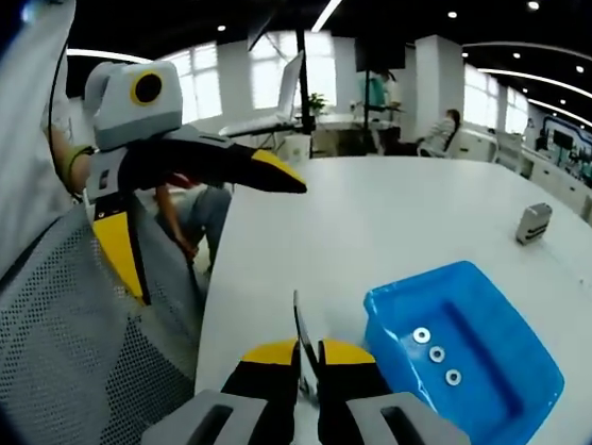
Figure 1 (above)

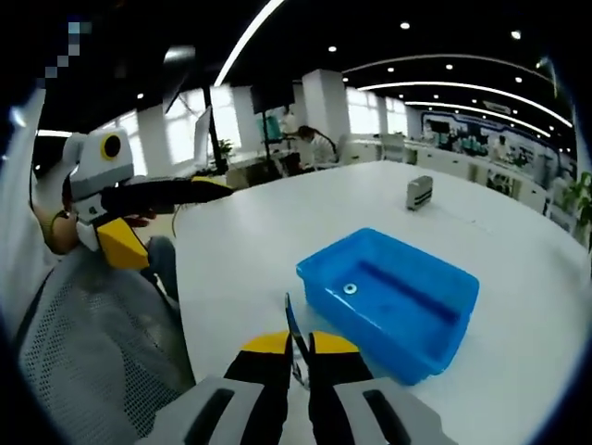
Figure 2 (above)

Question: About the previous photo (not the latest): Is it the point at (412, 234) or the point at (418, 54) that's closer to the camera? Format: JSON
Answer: {"value": "point at (412, 234)"}

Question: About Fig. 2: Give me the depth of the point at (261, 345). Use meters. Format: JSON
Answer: {"value_m": 0.081}

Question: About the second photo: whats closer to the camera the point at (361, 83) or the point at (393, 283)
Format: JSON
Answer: {"value": "point at (393, 283)"}

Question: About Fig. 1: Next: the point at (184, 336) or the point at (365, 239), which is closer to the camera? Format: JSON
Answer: {"value": "point at (184, 336)"}

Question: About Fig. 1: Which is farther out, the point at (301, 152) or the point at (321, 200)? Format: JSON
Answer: {"value": "point at (301, 152)"}

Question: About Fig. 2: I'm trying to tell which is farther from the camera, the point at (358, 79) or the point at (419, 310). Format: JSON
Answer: {"value": "point at (358, 79)"}

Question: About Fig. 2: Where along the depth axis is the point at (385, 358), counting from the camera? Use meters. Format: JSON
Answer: {"value_m": 0.130}

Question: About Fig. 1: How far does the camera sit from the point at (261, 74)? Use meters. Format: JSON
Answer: {"value_m": 3.510}

